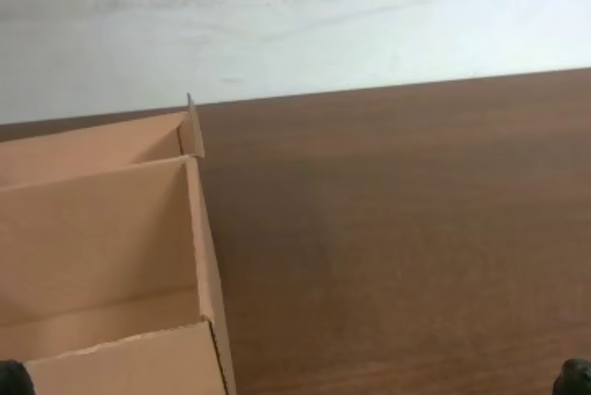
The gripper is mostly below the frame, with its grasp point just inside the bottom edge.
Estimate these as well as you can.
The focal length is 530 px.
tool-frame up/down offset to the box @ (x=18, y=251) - down by 100 mm
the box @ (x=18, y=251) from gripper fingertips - 285 mm
